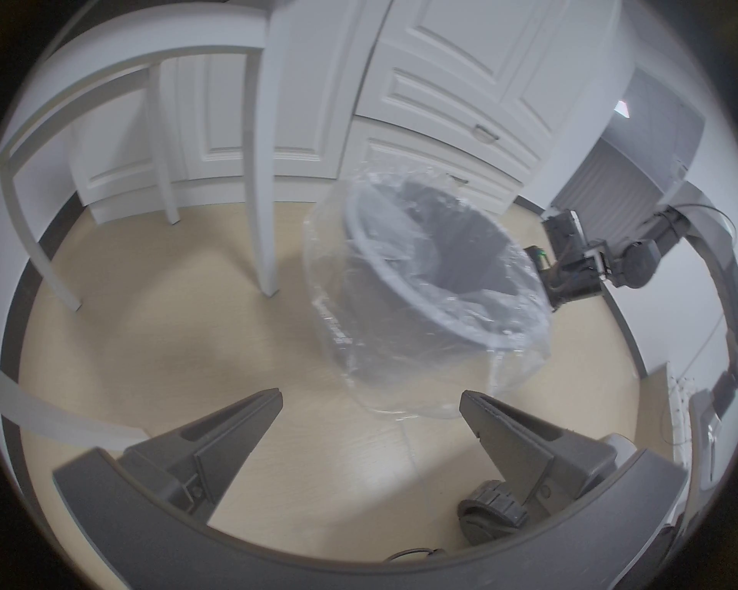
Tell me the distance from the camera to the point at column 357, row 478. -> 22.3 centimeters.
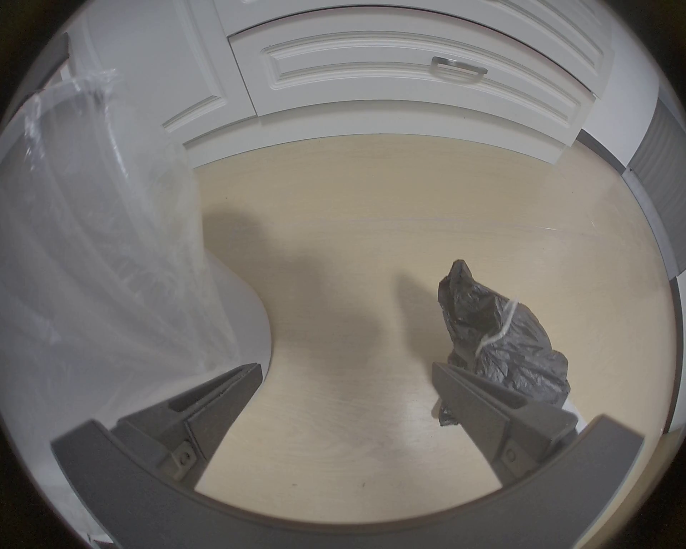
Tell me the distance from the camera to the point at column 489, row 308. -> 8.9 centimeters.
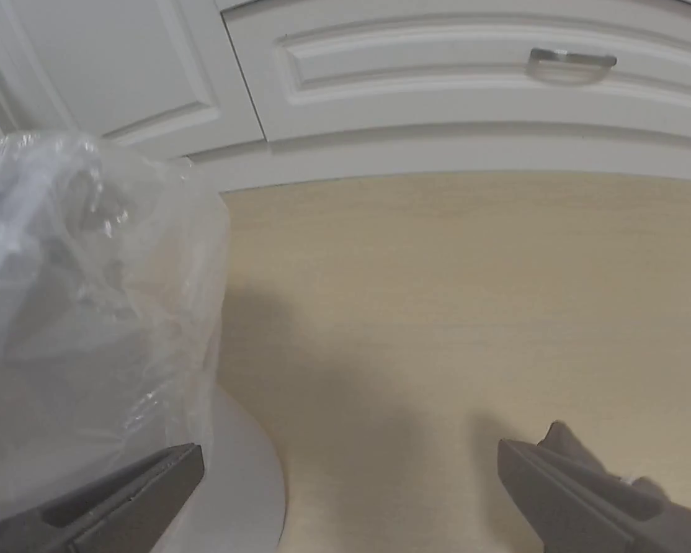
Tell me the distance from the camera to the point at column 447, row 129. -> 39.7 centimeters.
